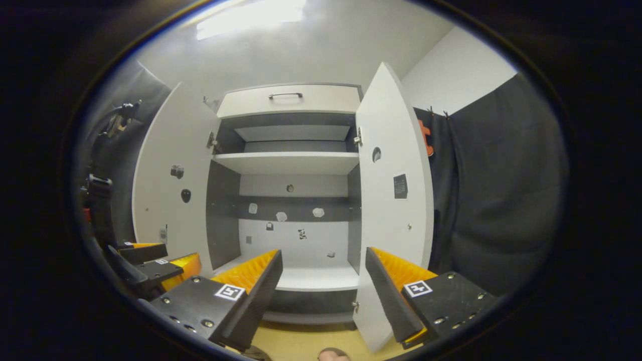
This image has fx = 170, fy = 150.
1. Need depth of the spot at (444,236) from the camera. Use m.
0.668 metres
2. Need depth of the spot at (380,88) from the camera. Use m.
0.272 metres
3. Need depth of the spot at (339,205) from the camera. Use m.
0.693 metres
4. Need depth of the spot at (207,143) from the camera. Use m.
0.381 metres
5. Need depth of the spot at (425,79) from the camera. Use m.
1.151 metres
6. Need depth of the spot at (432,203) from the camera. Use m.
0.170 metres
